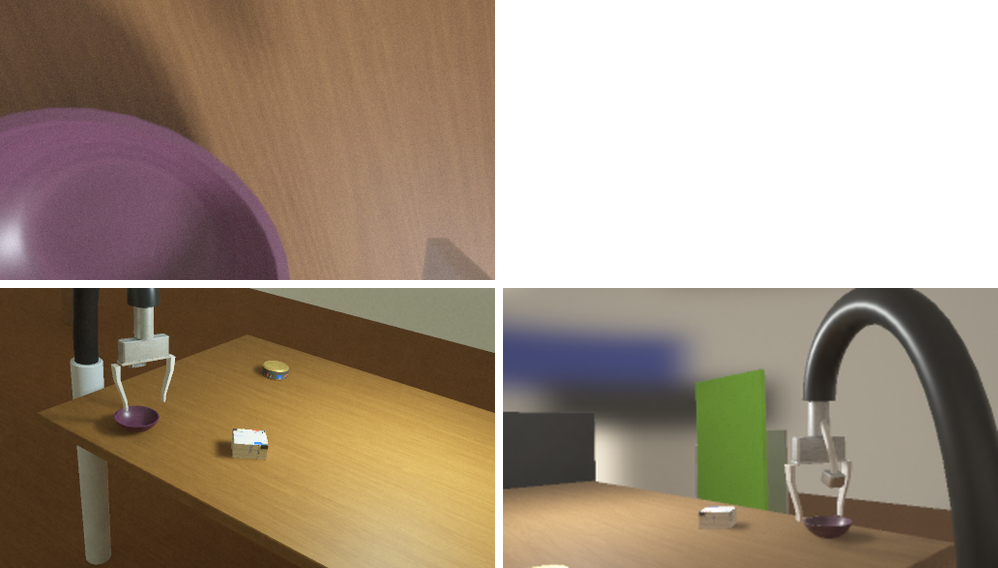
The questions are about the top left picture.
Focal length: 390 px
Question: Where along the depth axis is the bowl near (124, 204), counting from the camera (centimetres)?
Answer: The bowl near (124, 204) sits about 12.3 centimetres away.

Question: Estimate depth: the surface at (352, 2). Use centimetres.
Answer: I'd say 10.7 centimetres.

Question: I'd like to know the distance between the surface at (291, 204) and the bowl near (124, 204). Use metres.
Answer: That's roughly 0.053 metres.

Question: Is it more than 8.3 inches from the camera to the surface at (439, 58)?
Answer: no

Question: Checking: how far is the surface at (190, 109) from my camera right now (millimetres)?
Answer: Looks like 117 millimetres.

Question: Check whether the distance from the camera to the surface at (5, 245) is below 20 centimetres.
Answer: yes

